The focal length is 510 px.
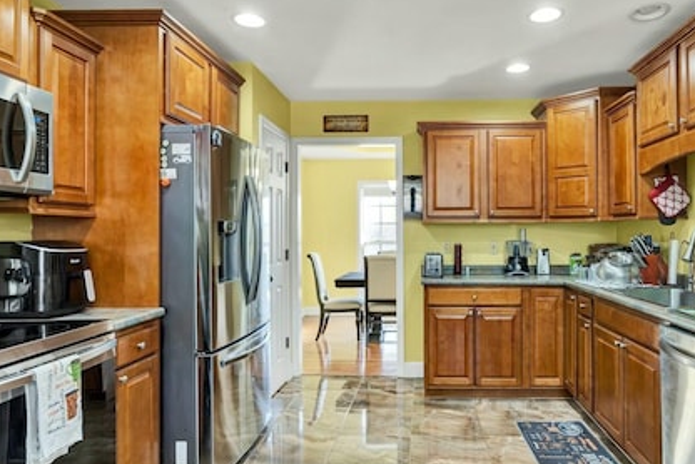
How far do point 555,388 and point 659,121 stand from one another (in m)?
2.10

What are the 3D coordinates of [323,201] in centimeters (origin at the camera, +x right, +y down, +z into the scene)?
(-35, -50, 846)

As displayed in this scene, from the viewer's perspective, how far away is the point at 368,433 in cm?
333

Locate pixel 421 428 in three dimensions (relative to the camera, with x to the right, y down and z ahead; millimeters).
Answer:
(505, 1306, 3367)

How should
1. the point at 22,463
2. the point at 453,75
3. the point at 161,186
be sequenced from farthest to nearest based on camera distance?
the point at 453,75
the point at 161,186
the point at 22,463

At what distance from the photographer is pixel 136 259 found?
2671 millimetres

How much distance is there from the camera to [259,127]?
156 inches

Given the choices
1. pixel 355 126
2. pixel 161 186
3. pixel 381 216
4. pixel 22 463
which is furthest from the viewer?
pixel 381 216

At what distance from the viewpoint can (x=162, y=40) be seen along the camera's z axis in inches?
108

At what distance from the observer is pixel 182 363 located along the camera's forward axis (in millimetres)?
2630

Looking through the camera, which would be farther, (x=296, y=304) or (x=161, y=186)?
(x=296, y=304)

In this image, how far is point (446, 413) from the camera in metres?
3.63

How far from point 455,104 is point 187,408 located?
3.33 m

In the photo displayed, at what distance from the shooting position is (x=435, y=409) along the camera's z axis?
3.71m

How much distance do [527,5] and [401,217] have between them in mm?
2250

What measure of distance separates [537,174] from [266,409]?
109 inches

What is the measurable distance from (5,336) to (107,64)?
1.45 m

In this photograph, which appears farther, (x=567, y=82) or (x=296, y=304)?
(x=296, y=304)

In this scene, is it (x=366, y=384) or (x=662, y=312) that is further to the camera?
(x=366, y=384)

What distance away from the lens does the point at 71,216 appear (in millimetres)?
2605

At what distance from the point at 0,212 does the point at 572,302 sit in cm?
340

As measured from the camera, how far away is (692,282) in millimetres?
2949

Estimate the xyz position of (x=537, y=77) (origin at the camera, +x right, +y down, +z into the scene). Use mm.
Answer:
(1494, -1214, 3883)
